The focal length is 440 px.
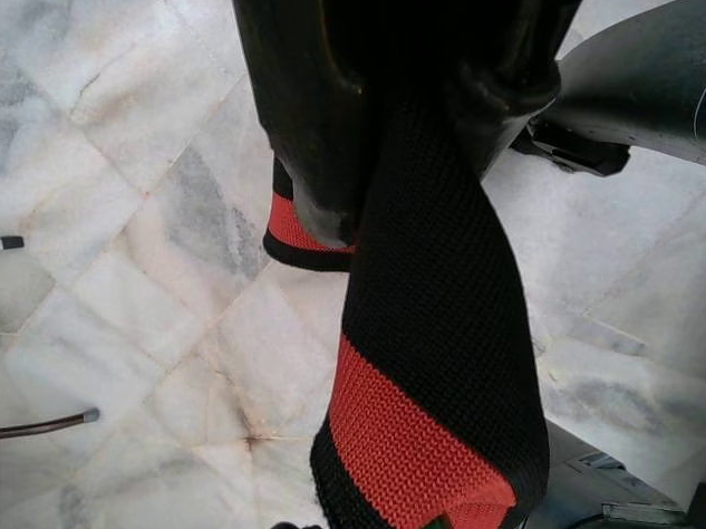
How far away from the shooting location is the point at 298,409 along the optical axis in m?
0.882

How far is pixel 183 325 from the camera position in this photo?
87.4 centimetres

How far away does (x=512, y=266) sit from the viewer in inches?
2.41

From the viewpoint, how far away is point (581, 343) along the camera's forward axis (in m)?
0.766

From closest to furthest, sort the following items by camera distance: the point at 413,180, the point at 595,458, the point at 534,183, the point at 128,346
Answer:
1. the point at 413,180
2. the point at 595,458
3. the point at 534,183
4. the point at 128,346

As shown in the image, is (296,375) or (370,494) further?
(296,375)

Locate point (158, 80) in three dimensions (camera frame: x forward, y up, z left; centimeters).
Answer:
(77.6, 32.1, 33.9)

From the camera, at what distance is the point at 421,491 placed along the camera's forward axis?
0.058 meters

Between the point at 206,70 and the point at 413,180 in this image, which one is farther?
the point at 206,70

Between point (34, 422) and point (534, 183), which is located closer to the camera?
point (534, 183)

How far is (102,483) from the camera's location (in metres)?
0.989

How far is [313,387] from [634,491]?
26.44 inches

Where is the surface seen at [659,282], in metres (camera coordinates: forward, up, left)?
(0.731, -0.030, -0.507)

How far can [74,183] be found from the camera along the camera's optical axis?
83.9cm

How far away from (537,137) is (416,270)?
395 mm

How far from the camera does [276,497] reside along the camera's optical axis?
0.940m

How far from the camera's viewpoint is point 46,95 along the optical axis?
0.811 m

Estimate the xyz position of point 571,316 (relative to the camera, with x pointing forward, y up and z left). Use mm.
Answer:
(759, -89, -374)

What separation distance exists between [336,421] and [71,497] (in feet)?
4.111

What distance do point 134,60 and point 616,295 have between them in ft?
3.014

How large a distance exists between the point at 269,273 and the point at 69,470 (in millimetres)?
684

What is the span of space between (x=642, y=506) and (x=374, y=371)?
0.841 feet

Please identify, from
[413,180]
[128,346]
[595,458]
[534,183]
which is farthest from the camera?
[128,346]
